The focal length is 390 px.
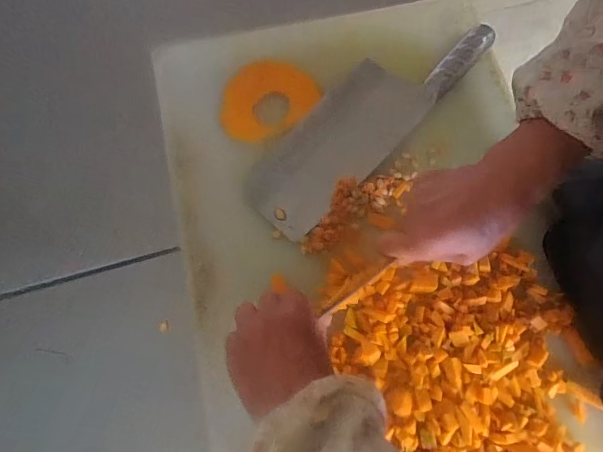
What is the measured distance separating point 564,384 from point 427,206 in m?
0.209

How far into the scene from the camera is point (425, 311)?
36.0 centimetres

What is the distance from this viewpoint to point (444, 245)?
284 millimetres

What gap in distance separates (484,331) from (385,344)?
8.8 cm

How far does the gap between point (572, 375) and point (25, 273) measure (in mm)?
770

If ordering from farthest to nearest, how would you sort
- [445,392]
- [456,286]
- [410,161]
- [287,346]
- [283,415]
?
[410,161] > [456,286] > [445,392] > [287,346] > [283,415]

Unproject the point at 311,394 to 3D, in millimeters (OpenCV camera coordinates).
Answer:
(5, 94, 217)

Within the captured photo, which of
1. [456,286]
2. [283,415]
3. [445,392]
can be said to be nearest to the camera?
[283,415]

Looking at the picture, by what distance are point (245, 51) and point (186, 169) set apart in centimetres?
16.4

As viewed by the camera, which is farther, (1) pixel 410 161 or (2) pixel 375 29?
(2) pixel 375 29

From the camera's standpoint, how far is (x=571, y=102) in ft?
0.775

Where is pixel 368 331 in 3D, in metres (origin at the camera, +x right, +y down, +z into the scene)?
(0.059, 0.094, 0.346)

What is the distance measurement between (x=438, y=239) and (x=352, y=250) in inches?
4.02

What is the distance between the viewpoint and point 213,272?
367mm

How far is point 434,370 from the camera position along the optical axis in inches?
13.15

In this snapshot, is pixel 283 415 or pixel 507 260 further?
pixel 507 260

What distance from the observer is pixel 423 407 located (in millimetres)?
327

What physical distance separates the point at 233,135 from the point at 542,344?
35.2 cm

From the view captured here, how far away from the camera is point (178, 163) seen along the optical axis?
1.328 ft

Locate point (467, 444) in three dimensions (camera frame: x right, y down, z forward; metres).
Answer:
(0.135, 0.178, 0.318)

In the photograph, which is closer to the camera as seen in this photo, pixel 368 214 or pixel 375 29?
pixel 368 214

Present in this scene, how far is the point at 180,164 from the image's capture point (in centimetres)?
40.4

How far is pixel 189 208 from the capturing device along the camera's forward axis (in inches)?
15.43
